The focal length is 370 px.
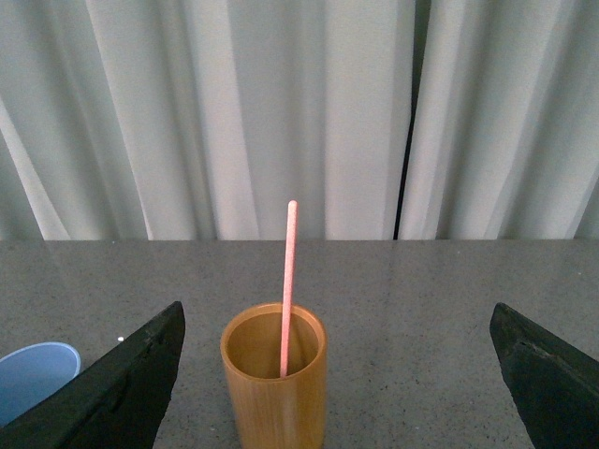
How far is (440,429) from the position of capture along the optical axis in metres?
0.351

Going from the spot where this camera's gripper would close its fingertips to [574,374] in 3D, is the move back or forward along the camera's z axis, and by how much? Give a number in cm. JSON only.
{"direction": "back", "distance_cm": 2.8}

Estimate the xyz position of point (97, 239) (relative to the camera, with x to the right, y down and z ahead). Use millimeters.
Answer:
(-375, 20, 686)

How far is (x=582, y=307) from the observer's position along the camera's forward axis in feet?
1.627

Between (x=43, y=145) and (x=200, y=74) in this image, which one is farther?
(x=43, y=145)

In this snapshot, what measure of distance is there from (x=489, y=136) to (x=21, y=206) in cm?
80.7

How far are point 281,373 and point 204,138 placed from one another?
40.7cm

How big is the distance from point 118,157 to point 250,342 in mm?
472

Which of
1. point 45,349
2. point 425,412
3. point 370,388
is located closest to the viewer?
point 45,349

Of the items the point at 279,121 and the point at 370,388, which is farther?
the point at 279,121

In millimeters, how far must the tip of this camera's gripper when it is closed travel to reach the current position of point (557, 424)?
55

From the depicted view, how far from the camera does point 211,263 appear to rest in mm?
603

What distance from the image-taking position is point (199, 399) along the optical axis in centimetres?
38.3

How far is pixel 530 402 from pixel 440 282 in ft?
1.612

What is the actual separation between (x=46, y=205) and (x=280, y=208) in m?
0.399

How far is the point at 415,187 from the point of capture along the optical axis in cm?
61.0

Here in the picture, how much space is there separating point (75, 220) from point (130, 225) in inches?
3.68

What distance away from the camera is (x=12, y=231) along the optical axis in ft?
2.276

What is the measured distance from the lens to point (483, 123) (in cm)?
56.8

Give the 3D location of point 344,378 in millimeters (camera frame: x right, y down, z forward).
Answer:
(49, 163, 405)

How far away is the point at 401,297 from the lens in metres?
0.521

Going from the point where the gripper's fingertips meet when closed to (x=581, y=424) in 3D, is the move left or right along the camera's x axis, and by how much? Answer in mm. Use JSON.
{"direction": "right", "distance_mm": 47}

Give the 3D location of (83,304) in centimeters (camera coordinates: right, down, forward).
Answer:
(-30.5, 10.6, 52.1)

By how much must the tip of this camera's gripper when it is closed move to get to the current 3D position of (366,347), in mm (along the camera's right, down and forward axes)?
(71, 118, 343)

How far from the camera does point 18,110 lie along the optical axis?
1.749ft

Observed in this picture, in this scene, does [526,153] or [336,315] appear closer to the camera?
[336,315]

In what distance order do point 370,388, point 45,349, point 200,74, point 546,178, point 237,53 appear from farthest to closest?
1. point 546,178
2. point 200,74
3. point 237,53
4. point 370,388
5. point 45,349
